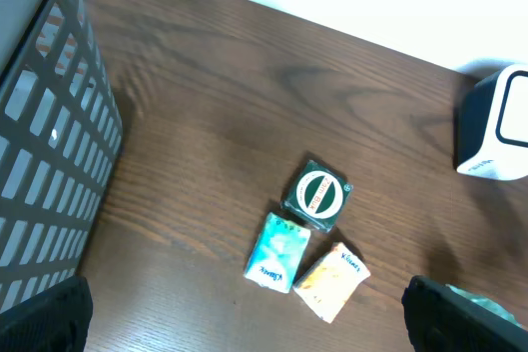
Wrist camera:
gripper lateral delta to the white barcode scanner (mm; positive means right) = +306
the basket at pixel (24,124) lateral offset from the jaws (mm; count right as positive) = -113
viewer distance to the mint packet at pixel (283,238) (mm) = 355
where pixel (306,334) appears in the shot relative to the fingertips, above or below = below
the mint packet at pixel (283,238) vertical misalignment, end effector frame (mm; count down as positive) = +141
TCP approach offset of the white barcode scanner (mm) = 299
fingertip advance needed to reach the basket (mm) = 90
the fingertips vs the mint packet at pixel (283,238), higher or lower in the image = lower
